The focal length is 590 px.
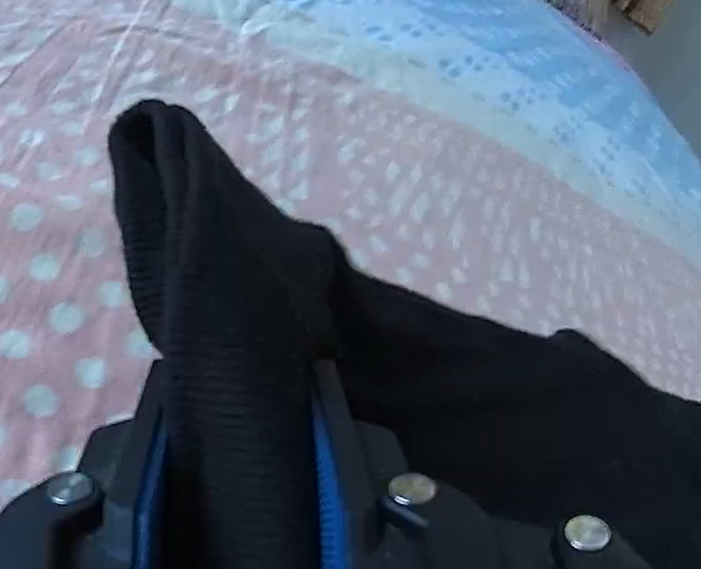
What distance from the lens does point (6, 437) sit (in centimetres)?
12.9

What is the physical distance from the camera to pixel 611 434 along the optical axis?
25.2cm

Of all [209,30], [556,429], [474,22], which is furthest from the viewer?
[474,22]

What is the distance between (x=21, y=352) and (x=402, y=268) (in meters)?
0.17

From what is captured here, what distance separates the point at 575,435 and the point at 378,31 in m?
0.36

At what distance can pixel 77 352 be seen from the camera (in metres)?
0.15

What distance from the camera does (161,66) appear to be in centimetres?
26.8

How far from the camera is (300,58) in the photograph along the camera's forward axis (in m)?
0.35

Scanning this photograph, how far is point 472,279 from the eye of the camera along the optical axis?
11.65 inches

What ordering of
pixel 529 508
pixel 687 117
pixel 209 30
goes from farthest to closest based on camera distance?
pixel 687 117 → pixel 209 30 → pixel 529 508

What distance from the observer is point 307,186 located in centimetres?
26.7

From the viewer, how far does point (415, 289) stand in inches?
10.37

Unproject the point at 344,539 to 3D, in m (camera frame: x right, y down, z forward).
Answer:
(0.000, 0.035, 0.074)

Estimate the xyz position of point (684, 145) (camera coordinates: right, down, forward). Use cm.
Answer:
(78.1, -29.0, 115.8)

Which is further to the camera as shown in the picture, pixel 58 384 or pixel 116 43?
pixel 116 43

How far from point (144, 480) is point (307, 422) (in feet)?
0.11

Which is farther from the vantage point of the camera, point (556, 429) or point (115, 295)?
point (556, 429)

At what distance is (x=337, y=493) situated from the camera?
83 mm

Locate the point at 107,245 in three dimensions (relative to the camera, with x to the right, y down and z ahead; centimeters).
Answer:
(-8.1, -1.2, 18.3)

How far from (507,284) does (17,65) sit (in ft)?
0.88

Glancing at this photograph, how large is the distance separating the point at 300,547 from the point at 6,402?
0.10 meters

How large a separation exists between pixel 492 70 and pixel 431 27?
75 mm

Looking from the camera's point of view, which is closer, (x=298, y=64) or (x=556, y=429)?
(x=556, y=429)
